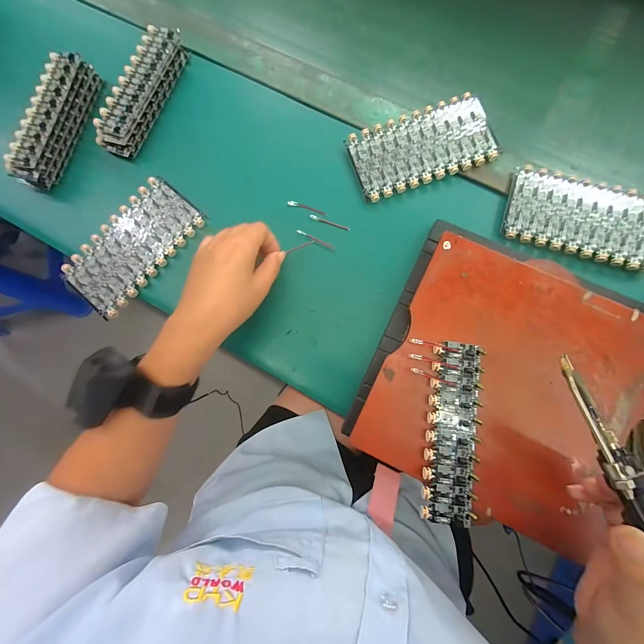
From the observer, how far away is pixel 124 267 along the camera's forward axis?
1.163 ft

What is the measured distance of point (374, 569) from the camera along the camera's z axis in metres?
0.23

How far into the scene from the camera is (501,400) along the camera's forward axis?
0.948ft

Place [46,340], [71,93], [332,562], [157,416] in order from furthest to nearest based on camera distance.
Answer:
1. [46,340]
2. [71,93]
3. [157,416]
4. [332,562]

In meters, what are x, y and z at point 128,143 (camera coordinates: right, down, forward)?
(-0.232, -0.214, 0.366)

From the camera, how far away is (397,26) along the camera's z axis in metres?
0.40

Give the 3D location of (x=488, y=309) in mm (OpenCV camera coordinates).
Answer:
(162, -13, 296)

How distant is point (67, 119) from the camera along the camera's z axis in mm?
371

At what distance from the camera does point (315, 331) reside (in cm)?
33.6

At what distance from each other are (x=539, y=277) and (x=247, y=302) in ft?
0.93

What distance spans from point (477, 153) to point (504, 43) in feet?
0.54

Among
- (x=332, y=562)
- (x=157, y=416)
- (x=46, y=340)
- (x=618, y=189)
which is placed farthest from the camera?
(x=46, y=340)

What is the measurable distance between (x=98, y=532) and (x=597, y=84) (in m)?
0.68

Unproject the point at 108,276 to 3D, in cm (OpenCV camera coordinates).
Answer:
(-24.8, -5.3, 35.4)

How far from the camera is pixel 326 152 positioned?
36.7cm

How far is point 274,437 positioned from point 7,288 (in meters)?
1.11

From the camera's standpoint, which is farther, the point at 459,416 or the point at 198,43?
the point at 198,43

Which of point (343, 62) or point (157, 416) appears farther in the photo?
point (343, 62)

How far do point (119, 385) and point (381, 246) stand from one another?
28.8 centimetres

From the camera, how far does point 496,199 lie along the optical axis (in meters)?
0.35

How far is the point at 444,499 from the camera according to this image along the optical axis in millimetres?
267
